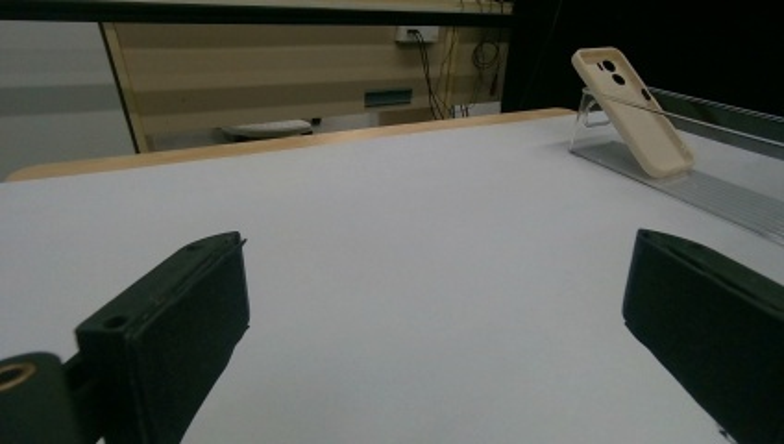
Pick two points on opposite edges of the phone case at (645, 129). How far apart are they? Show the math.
Actual size ≈ 17.2 cm
Edges: (590, 49), (676, 173)
Size in pixels = √((676 − 590)² + (173 − 49)²) = 151 px
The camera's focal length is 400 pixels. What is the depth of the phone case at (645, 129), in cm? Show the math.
Depth = focal length × actual size ÷ size in pixels = 400 × 17.2 ÷ 151 = 45.6 cm
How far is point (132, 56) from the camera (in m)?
1.165
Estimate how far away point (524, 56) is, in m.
1.462
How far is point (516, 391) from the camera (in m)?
0.186
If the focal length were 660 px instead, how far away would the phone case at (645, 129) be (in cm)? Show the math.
Depth = focal length × actual size ÷ size in pixels = 660 × 17.2 ÷ 151 = 75.2 cm
